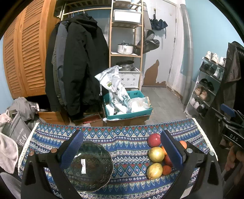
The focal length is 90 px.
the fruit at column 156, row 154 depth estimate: 33.4 cm.
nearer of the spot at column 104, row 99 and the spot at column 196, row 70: The spot at column 104, row 99.
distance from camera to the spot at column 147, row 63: 157.7 cm.
